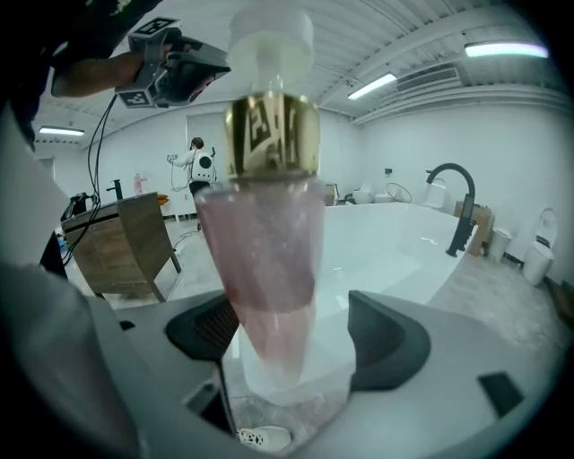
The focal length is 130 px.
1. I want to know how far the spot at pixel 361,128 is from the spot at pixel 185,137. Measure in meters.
5.22
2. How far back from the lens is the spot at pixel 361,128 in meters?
3.55
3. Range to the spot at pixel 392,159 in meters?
2.91
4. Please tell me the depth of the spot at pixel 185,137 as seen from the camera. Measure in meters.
2.57
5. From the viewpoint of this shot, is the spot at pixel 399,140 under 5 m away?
Yes
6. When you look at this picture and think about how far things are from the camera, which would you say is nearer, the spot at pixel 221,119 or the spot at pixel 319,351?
spot at pixel 319,351
